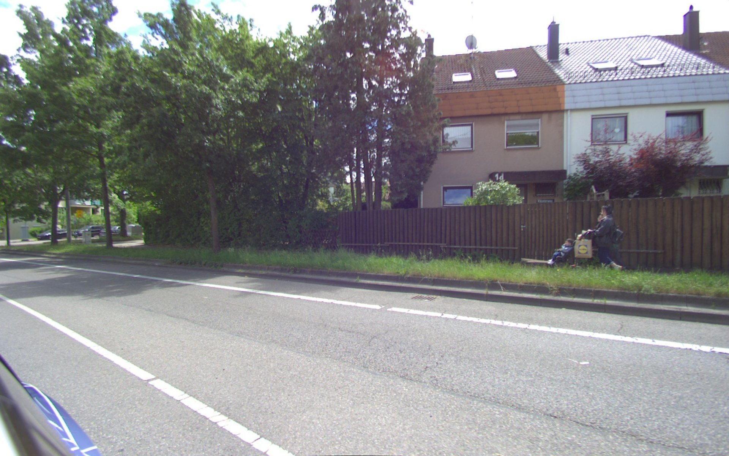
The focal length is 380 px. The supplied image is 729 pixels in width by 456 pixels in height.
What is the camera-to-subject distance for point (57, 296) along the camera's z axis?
30.9ft

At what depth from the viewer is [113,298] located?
8.93 m

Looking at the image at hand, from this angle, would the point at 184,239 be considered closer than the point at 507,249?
No

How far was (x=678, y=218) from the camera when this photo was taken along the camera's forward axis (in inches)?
347

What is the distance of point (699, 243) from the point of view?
8579mm

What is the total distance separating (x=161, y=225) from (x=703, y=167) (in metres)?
30.5

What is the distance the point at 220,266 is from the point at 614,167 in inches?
556

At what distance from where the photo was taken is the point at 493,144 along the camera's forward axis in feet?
54.2

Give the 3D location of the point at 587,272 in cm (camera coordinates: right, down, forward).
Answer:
(453, 88, 752)

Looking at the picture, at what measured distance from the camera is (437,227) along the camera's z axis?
12698 mm

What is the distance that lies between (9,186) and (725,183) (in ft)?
141

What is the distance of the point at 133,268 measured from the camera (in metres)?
16.0

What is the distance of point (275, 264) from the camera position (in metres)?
12.0

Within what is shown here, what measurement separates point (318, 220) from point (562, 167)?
10528mm

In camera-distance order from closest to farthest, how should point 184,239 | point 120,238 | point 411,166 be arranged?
point 411,166
point 184,239
point 120,238

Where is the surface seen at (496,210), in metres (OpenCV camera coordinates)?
(4.16, -0.48, 11.42)

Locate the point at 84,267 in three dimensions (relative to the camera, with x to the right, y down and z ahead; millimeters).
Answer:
(-12322, 1793, 17012)

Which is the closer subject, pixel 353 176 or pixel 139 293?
pixel 139 293

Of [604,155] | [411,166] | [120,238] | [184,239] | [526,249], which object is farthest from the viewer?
[120,238]

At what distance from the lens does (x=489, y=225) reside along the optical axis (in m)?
11.6

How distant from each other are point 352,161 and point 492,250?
5631 mm

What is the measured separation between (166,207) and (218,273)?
684 inches

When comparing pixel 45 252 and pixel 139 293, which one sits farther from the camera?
pixel 45 252
